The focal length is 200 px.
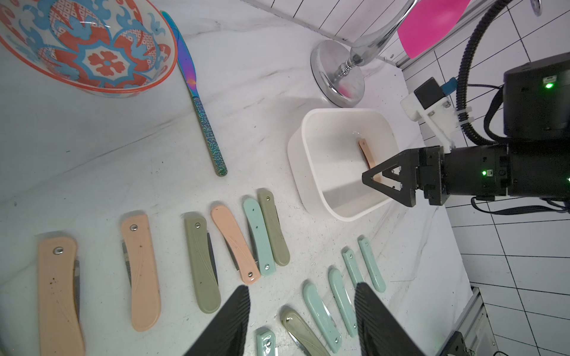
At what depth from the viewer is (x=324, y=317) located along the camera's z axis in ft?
0.94

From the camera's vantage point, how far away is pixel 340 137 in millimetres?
420

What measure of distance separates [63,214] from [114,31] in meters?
0.19

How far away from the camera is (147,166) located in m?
0.22

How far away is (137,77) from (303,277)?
0.32m

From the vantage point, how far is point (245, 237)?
26.0 cm

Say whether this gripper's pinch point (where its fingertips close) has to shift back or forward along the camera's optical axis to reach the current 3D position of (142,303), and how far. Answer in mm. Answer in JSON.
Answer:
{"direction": "forward", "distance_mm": 89}

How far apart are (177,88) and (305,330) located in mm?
343

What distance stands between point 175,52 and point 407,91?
70.8 centimetres

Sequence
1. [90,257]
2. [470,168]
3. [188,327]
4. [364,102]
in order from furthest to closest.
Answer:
[364,102] → [470,168] → [188,327] → [90,257]

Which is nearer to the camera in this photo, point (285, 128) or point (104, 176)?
point (104, 176)

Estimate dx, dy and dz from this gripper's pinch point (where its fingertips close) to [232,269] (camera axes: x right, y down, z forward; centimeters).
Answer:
(-7.7, 5.3, 14.8)

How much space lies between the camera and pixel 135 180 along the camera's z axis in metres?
0.21

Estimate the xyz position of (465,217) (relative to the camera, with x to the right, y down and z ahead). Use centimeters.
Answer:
(51.6, 10.8, 60.6)

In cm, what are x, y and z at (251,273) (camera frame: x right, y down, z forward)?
(-5.4, 10.9, 24.8)

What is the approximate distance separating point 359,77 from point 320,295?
44.7 cm

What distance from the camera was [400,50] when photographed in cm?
63.8

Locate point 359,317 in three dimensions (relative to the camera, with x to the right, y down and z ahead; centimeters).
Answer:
(2.4, 4.9, 7.6)

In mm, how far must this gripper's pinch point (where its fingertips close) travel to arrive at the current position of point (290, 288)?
205

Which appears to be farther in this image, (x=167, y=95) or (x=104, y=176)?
(x=167, y=95)

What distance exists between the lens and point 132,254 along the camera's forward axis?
0.619ft

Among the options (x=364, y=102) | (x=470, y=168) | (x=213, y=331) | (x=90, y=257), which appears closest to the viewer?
(x=213, y=331)

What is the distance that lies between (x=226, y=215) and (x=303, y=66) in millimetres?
326

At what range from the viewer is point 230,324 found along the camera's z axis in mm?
71

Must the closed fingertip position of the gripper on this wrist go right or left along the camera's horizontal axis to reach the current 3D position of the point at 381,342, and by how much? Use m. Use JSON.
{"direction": "right", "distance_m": 0.025}

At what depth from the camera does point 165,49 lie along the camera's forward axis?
0.22 meters

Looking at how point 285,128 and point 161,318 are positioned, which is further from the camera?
point 285,128
